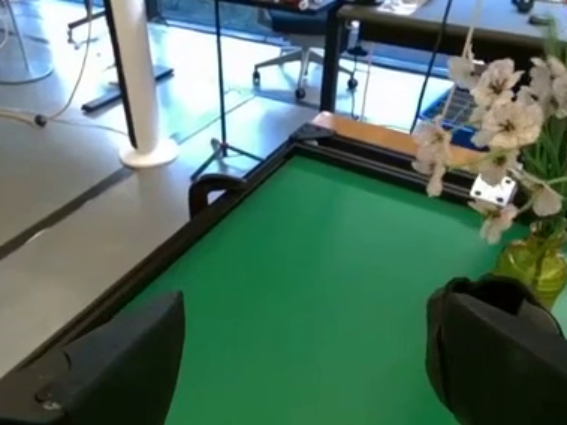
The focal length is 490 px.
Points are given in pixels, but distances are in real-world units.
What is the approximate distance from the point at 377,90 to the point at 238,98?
0.865 metres

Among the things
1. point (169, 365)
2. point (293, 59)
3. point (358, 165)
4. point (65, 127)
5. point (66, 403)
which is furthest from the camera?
point (293, 59)

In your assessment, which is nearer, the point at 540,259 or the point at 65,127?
the point at 540,259

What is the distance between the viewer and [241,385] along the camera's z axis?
1.483 feet

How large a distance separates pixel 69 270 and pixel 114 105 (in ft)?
4.663

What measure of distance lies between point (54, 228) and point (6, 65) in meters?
1.998

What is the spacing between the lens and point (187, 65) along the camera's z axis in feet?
11.278

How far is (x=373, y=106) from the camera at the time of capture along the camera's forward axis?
9.404 ft

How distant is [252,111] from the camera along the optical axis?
2884mm

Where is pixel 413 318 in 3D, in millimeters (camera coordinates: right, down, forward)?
(142, 115, 528)

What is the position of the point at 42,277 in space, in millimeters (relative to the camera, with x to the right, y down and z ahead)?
(-879, 237, 1732)

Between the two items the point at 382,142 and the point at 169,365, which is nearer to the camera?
the point at 169,365

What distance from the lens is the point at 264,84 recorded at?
125.56 inches

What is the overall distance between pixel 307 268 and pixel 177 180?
1.804 m

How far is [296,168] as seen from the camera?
76.9 cm

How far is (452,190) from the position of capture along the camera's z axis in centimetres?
70.1

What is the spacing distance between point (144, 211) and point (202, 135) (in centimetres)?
71.7

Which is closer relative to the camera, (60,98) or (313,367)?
(313,367)

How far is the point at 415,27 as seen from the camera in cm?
96.1

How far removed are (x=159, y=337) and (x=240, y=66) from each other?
351.2 cm

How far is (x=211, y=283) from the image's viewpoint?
55.9 cm

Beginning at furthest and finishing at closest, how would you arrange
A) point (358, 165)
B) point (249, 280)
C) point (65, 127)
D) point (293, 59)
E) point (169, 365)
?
1. point (293, 59)
2. point (65, 127)
3. point (358, 165)
4. point (249, 280)
5. point (169, 365)

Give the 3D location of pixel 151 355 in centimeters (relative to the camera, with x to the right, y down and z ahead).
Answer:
(-2.3, 2.5, 8.2)
